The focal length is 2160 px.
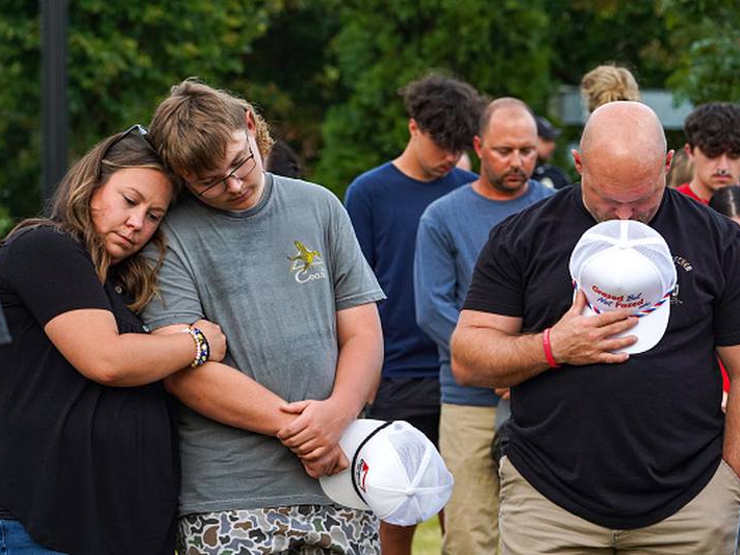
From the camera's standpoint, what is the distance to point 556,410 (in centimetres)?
636

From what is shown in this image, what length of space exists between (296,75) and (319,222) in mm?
32769

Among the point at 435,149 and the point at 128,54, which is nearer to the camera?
the point at 435,149

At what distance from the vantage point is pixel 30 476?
18.8 ft

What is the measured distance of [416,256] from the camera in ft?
31.6

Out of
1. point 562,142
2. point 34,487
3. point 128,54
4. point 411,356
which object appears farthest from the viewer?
point 562,142

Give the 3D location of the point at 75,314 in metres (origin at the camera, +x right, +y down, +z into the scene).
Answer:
(-0.79, 0.10, 5.77)

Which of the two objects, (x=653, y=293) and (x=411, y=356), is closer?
(x=653, y=293)

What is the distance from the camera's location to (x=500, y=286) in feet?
21.7

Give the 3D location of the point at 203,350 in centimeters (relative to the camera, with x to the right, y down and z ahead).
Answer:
(-46, 20, 601)

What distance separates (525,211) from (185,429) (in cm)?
129

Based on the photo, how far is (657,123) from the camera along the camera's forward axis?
6456mm

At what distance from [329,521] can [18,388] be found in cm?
102

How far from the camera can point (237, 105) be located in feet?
20.6

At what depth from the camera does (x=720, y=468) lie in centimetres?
640

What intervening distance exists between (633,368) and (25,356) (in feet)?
5.70

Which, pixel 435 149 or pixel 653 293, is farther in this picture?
pixel 435 149

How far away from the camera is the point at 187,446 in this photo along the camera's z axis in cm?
625

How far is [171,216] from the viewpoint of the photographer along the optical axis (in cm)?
632

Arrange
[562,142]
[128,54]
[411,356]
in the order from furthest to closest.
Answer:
1. [562,142]
2. [128,54]
3. [411,356]

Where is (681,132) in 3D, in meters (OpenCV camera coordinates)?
(3.93, -1.83, 27.22)

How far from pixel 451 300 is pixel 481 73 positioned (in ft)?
47.6

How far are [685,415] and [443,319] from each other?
3098 millimetres
